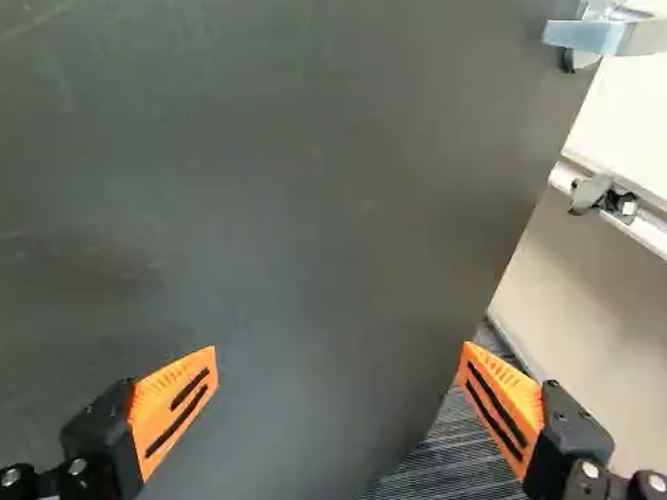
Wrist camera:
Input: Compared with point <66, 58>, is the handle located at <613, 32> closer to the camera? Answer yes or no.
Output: No
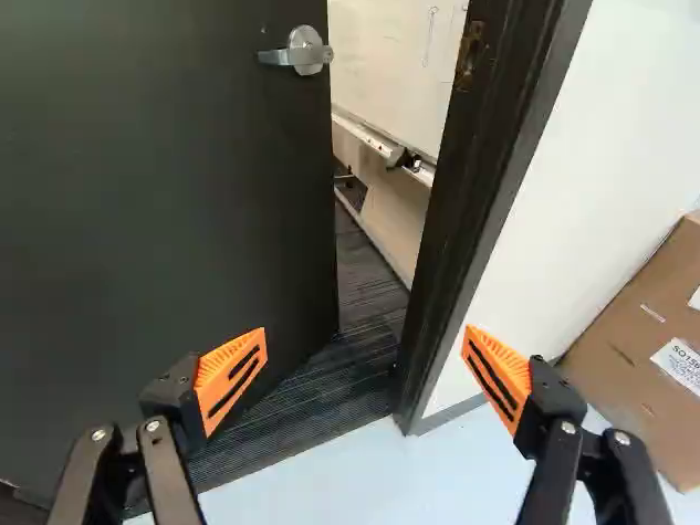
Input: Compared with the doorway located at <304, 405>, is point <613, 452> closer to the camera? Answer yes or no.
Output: Yes
